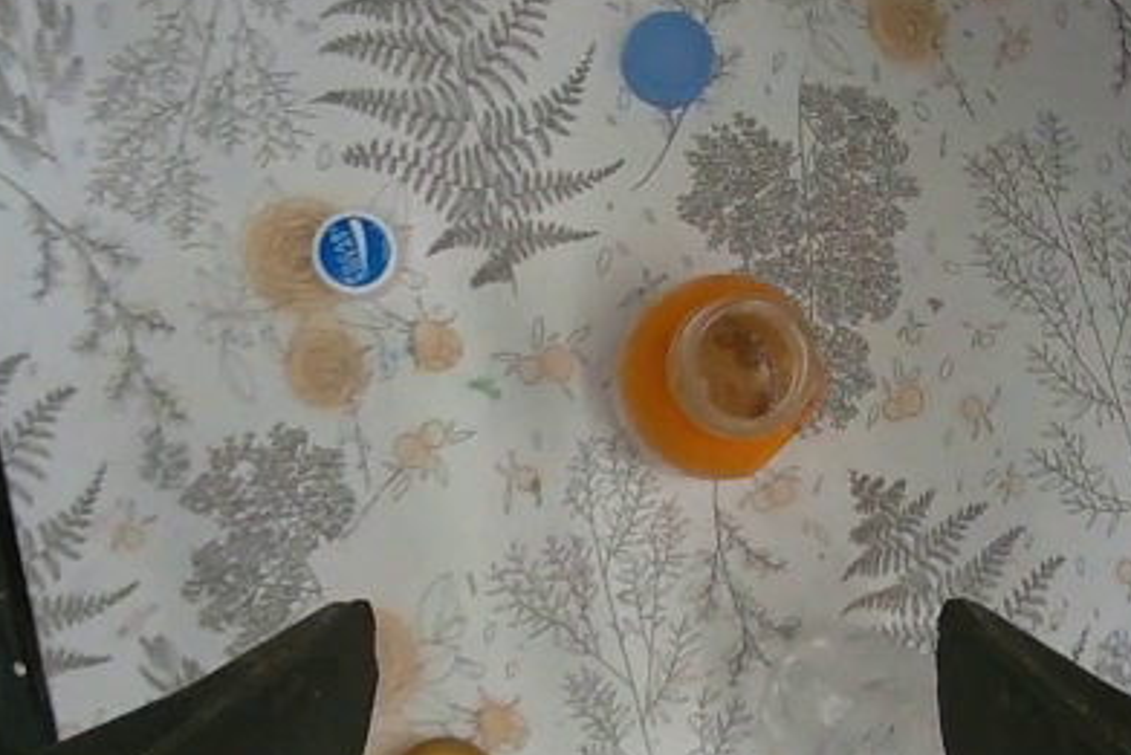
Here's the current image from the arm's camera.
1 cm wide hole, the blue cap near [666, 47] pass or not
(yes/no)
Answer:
No.
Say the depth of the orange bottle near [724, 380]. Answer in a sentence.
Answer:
The estimated depth of the orange bottle near [724, 380] from the camera is 31.4 cm.
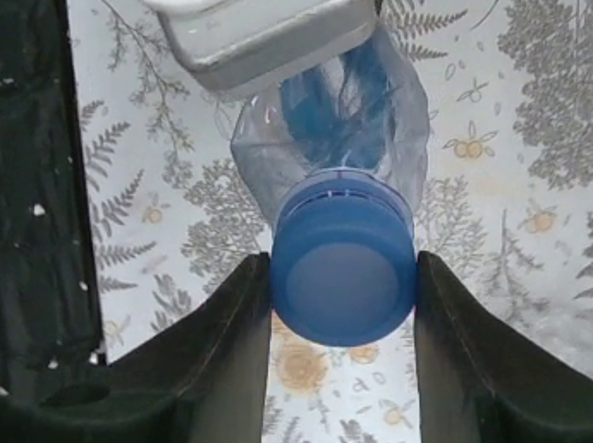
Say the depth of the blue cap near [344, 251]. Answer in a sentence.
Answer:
The estimated depth of the blue cap near [344, 251] from the camera is 13.6 cm.
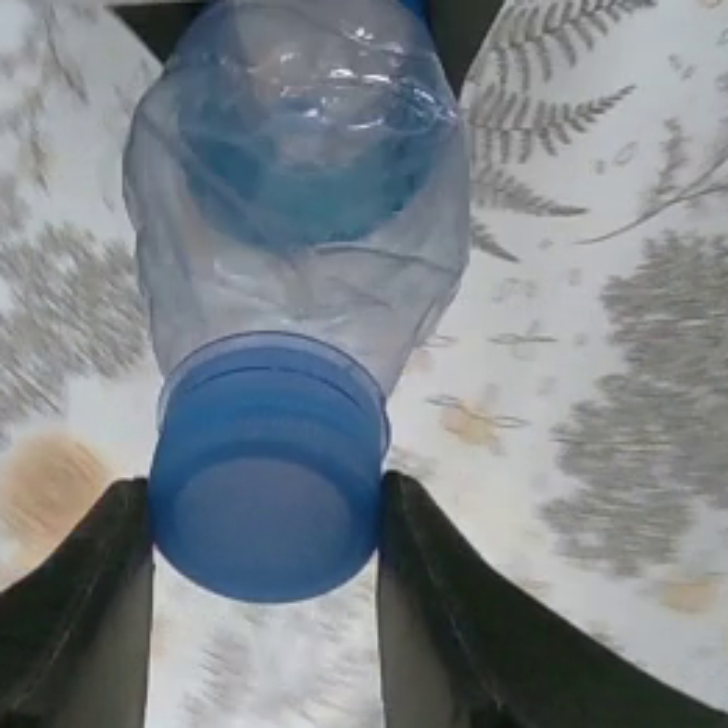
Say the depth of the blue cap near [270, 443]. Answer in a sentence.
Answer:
The estimated depth of the blue cap near [270, 443] from the camera is 13.7 cm.
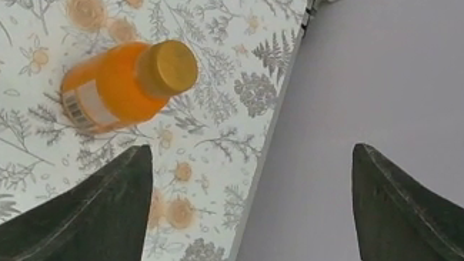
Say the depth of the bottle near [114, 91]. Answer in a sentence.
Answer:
The estimated depth of the bottle near [114, 91] from the camera is 41.6 cm.
